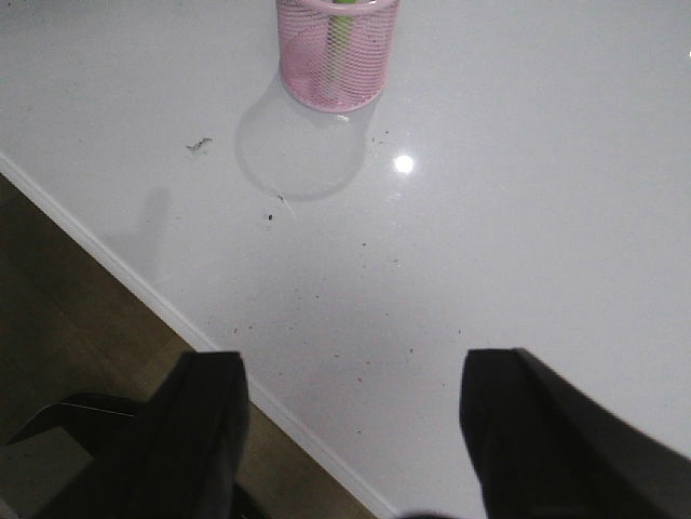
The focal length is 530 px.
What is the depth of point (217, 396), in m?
0.092
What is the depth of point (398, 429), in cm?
31.0
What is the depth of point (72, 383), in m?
0.982
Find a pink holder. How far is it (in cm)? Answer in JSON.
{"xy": [335, 43], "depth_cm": 32.7}
